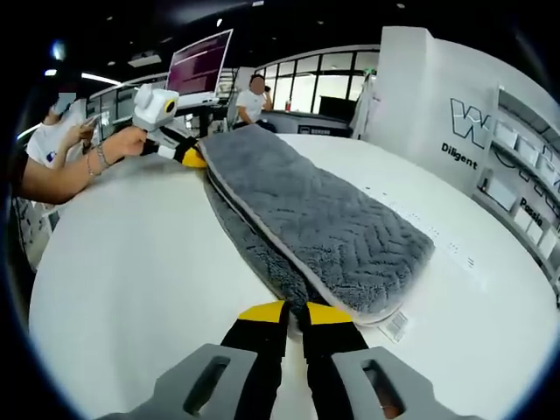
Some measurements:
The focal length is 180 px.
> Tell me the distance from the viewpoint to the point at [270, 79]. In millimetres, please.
around 4581 mm
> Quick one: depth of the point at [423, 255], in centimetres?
around 15.0 cm
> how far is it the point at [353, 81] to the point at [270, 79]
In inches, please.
around 124.0 in
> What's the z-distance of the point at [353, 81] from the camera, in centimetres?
around 267.3 cm
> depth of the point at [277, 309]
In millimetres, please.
around 92 mm
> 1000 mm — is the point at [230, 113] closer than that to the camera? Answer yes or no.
no
